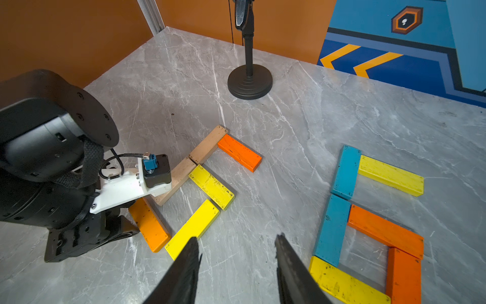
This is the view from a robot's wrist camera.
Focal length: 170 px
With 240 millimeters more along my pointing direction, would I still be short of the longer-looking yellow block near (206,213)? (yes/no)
no

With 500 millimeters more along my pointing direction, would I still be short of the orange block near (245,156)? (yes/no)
no

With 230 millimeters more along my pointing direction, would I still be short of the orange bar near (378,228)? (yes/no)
no

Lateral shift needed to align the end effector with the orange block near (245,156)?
1.2 centimeters right

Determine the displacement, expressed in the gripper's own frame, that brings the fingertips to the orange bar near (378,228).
19.9 centimeters right, 11.5 centimeters down, 10.8 centimeters forward

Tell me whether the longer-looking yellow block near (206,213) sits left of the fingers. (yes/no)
yes

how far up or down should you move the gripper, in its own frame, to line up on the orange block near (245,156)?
6.9 centimeters down

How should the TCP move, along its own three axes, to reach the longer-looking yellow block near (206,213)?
5.2 centimeters left, 12.4 centimeters down, 14.1 centimeters forward

